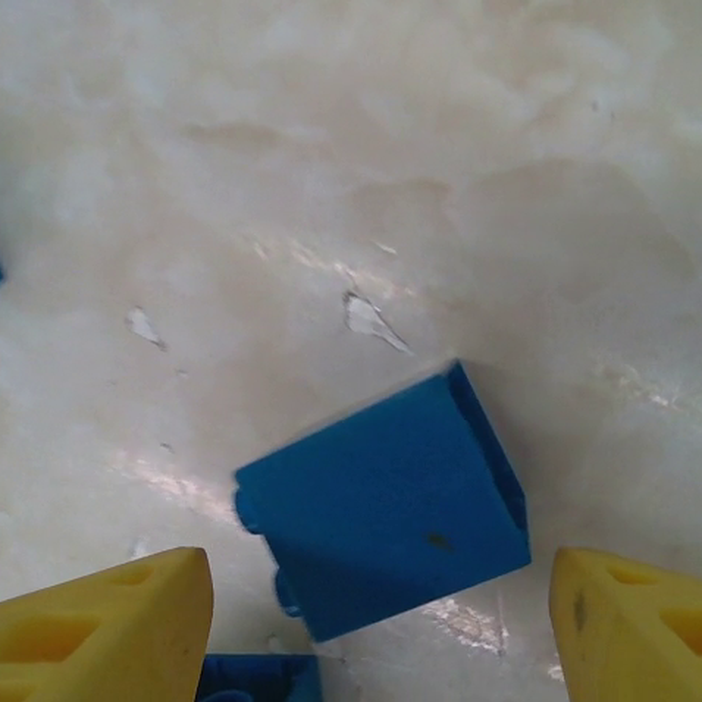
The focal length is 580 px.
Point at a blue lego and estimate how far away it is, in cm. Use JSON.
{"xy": [392, 510], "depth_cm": 9.0}
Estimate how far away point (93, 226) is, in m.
0.131
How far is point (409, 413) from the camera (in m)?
0.088
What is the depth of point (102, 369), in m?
0.134
